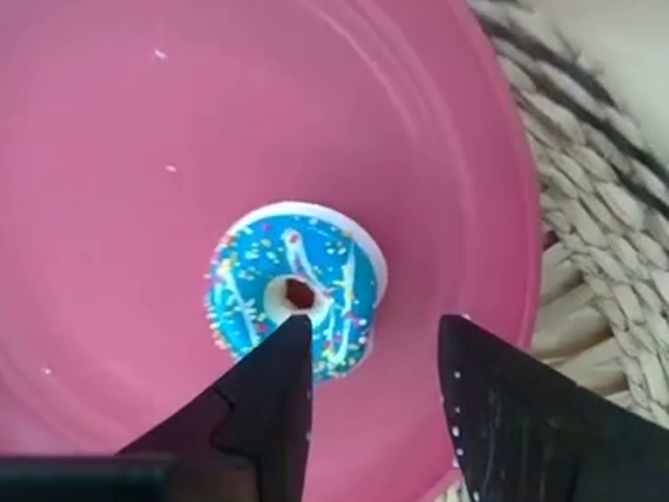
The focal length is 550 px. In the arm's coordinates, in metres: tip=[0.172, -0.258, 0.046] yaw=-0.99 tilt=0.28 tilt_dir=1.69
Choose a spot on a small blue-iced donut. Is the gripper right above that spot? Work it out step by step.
Small blue-iced donut: pixel (291, 290)
Where the gripper would land: (394, 298)
Offset right in the image ≈ -0.027 m
Offset up in the image ≈ 0.001 m
Image right, in the arm's axes = (cos(yaw), sin(yaw)) = (cos(-0.99), sin(-0.99)) = (0.549, -0.836)
Image up, in the arm's axes = (-sin(yaw), cos(yaw)) = (0.836, 0.549)
Move = offset right × image right + offset up × image up = -0.027 × (0.549, -0.836) + 0.001 × (0.836, 0.549) = (-0.014, 0.023) m
Goal = tip + move = (0.172, -0.258) + (-0.014, 0.023) = (0.158, -0.235) m
Distance to move = √((-0.014)² + 0.023²) = 0.027 m
Lined up (within 0.02 m)? 0.027 ≥ 0.02, so no
